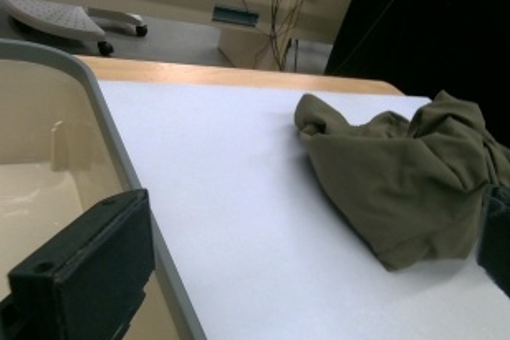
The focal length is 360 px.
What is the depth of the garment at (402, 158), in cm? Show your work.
Actual span ≈ 13.7 cm
Edges: (344, 214), (463, 101)
Span in the image = √((463 - 344)² + (214 - 101)²) = 164 px
Distance = focal length × actual span / span in the image = 360 × 13.7 / 164 = 30.1 cm
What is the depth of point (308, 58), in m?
2.430
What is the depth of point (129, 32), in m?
1.958
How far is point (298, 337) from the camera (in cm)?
23.2
